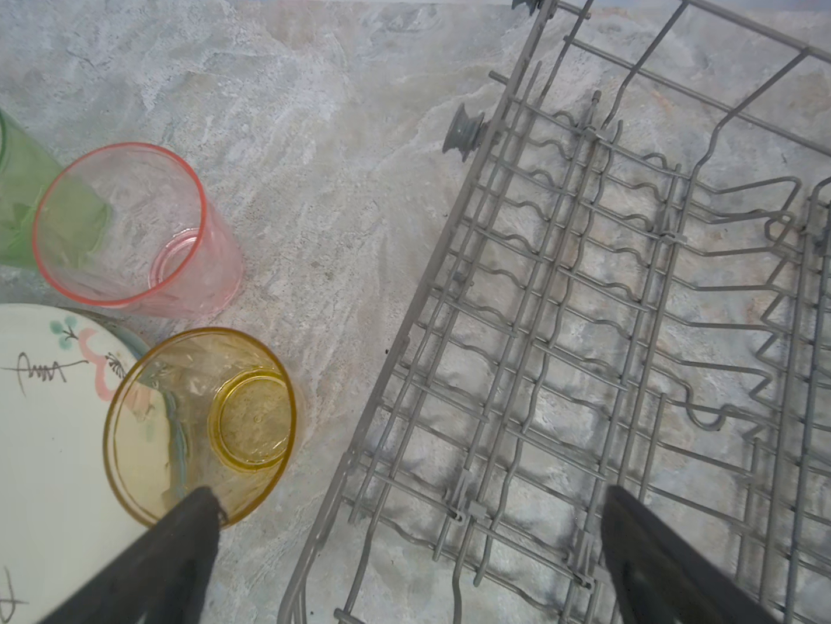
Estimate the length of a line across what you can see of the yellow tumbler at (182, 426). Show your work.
Real size ≈ 11.0 cm
Edge pixels: (104, 426), (296, 427)
Size in the image = √((296 − 104)² + (427 − 426)²) = 192 px
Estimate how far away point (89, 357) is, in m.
0.235
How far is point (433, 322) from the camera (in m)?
0.275
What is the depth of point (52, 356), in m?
0.236
